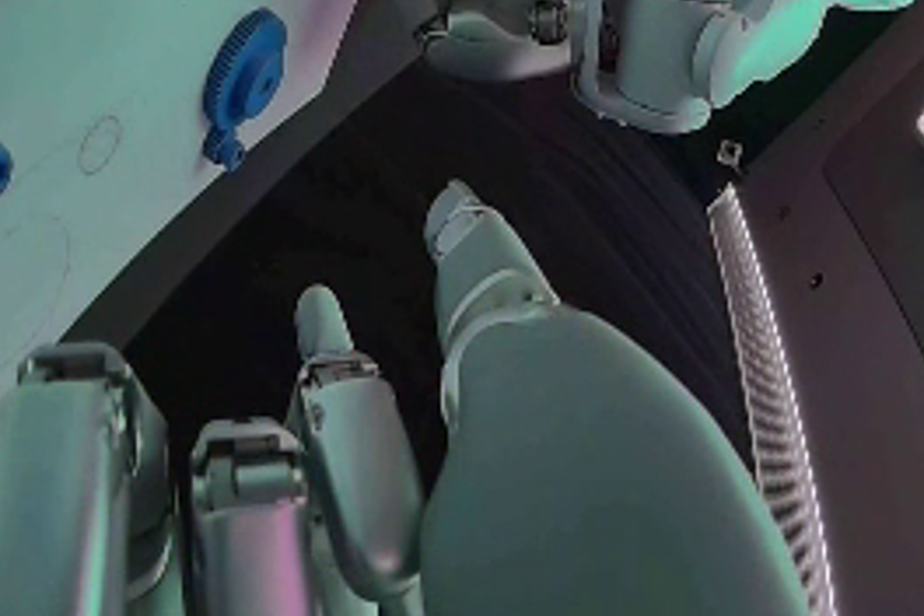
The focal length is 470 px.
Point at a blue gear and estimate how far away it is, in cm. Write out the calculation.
Pixel: (243, 75)
Edges: (207, 150), (274, 16)
Size in pixels = √((274 − 207)² + (150 − 16)²) = 150 px
True size ≈ 7.4 cm
Distance from the camera = focal length × true size ÷ size in pixels = 470 × 7.4 ÷ 150 = 23.2 cm
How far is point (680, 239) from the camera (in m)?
2.171
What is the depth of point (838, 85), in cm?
218.6
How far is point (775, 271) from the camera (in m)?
2.025
